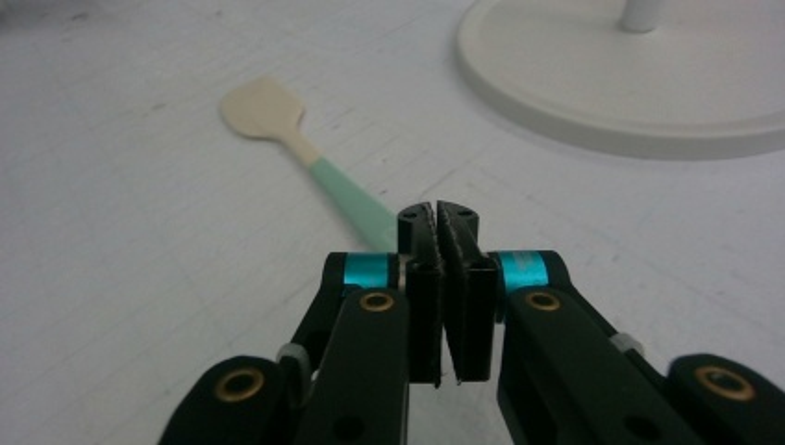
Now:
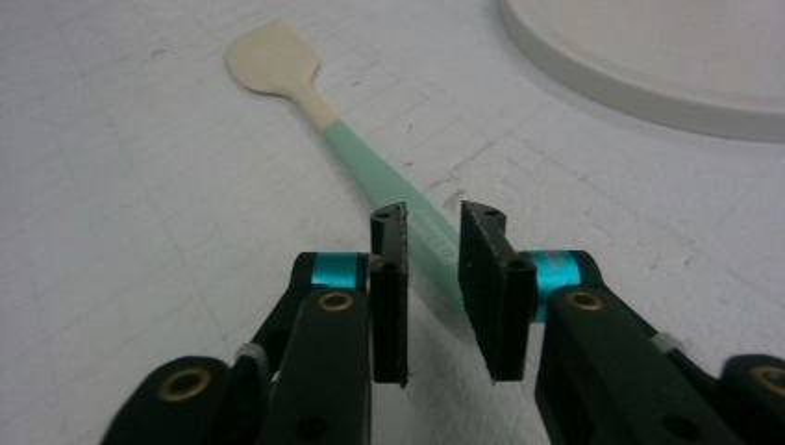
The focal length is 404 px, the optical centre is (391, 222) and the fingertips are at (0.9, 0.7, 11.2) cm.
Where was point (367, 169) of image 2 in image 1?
[348, 198]
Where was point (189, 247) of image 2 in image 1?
[194, 271]
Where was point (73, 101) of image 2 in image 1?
[81, 151]
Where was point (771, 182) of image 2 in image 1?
[679, 191]
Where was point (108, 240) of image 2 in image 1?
[120, 269]
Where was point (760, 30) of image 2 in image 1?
[666, 70]
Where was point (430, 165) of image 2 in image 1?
[402, 192]
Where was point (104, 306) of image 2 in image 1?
[120, 325]
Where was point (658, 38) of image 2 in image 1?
[586, 79]
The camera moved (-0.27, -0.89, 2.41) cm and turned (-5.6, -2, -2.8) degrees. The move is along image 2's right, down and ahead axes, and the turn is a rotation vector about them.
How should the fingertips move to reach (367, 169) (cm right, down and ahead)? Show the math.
Match in image 1: (348, 198)
Lens distortion: small
Corrected for the turn = (348, 198) rotated by (5.6, 2, 2.8) degrees = (364, 156)
Parallax in y = 156 - 169 = -13 px
Pixels from centre = 156 - 222 = -66 px
Depth = (focal length * move down - pixels from centre * move ahead) / parallax = (404 * (-0.89) - (-66) * 2.41) / (-13) = (-359.56 - (-159.06)) / (-13) = -200.5 / (-13) = 15.4 cm
Right of the camera = (x - centre x) * depth / focal length = (367 - 391) * 15.4 / 404 = -0.9 cm
Down from the camera = (y - centre y) * depth / focal length = (169 - 222) * 15.4 / 404 = -2.0 cm
From the fingertips = (right, down, depth) - fingertips = (-0.9, -2.0, 15.4) - (0.9, 0.7, 11.2) = (-1.8, -2.7, 4.2) cm
Between the fingers? no
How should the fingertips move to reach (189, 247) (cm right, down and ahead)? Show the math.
Match in image 1: (194, 271)
Lens distortion: small
Corrected for the turn = (194, 271) rotated by (5.6, 2, 2.8) degrees = (211, 222)
Parallax in y = 222 - 247 = -25 px
Pixels from centre = 222 - 222 = 0 px
Depth = (focal length * move down - pixels from centre * move ahead) / parallax = (404 * (-0.89) - 0 * 2.41) / (-25) = (-359.56 - 0) / (-25) = -359.56 / (-25) = 14.4 cm
Right of the camera = (x - centre x) * depth / focal length = (189 - 391) * 14.4 / 404 = -7.2 cm
Down from the camera = (y - centre y) * depth / focal length = (247 - 222) * 14.4 / 404 = 0.9 cm
From the fingertips = (right, down, depth) - fingertips = (-7.2, 0.9, 14.4) - (0.9, 0.7, 11.2) = (-8.1, 0.2, 3.2) cm
Between the fingers? no
